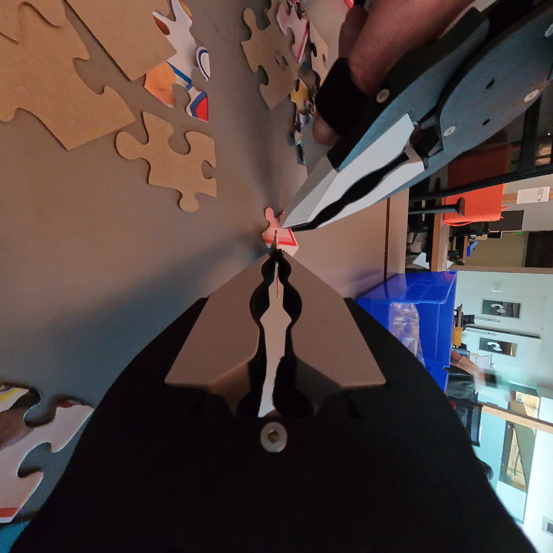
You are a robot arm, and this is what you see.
Of the spot at pixel 87,273 and the spot at pixel 150,515, the more distant from the viewpoint is the spot at pixel 87,273.
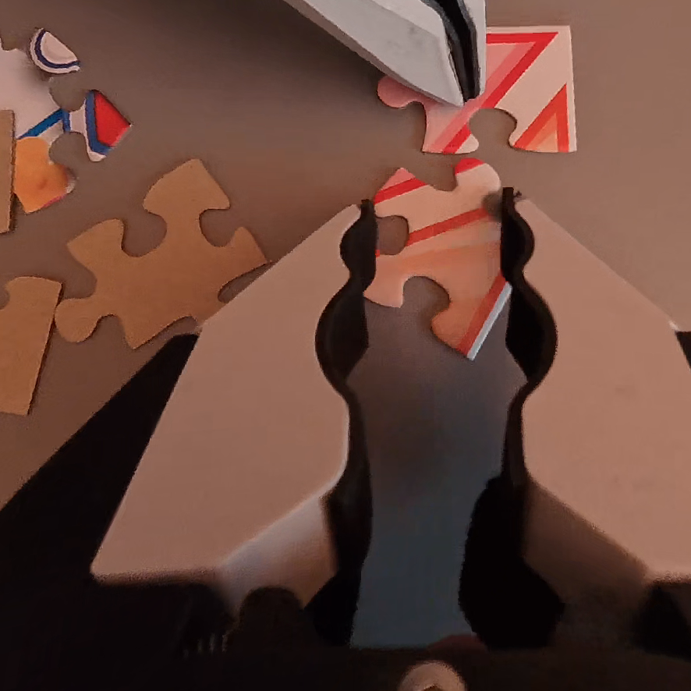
Of the spot at pixel 608,161 and the spot at pixel 14,219, the more distant from the viewpoint is the spot at pixel 14,219.
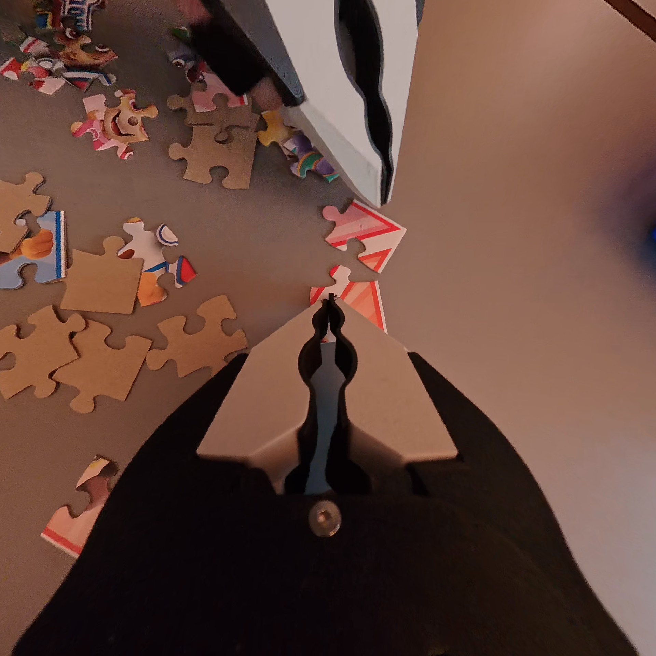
Of the spot at pixel 343,456 and the spot at pixel 521,234, the more distant from the viewpoint is the spot at pixel 521,234.
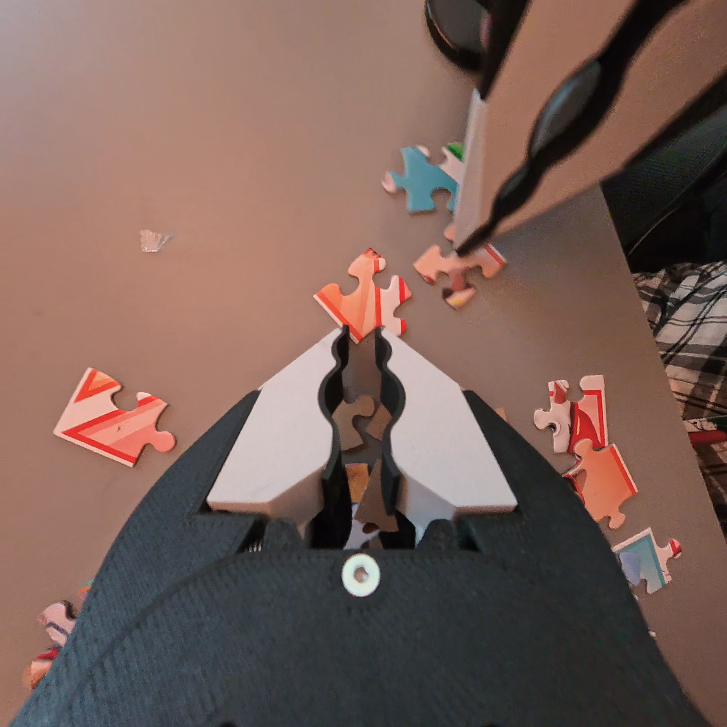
Of the spot at pixel 616,514 and the spot at pixel 253,511, the more distant from the viewpoint is the spot at pixel 616,514.
